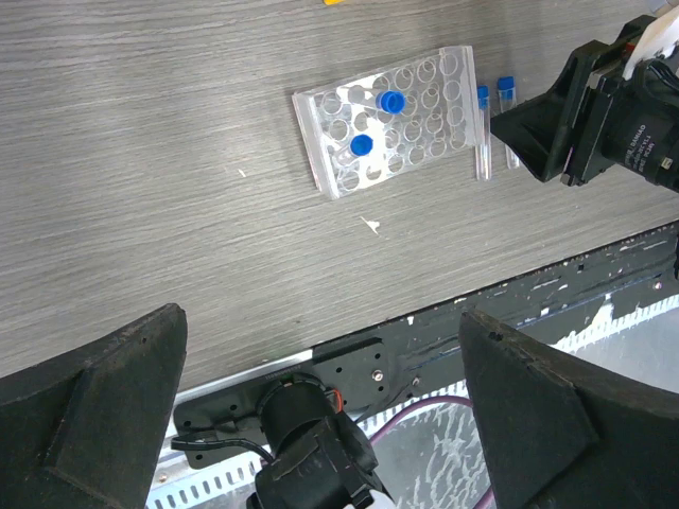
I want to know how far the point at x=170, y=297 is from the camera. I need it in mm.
351mm.
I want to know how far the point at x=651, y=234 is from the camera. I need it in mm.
549mm.
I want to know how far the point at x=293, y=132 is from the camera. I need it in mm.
343mm.
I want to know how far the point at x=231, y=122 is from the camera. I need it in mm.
323mm.
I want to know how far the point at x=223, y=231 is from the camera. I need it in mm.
349mm.
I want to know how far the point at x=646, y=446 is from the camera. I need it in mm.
62mm.
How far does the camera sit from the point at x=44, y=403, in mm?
74mm.
